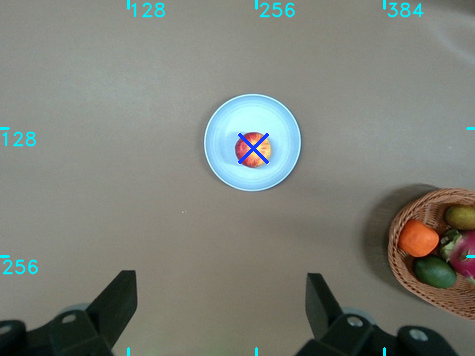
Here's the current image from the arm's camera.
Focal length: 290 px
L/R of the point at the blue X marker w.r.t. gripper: right
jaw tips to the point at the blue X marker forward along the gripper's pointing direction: 40 cm
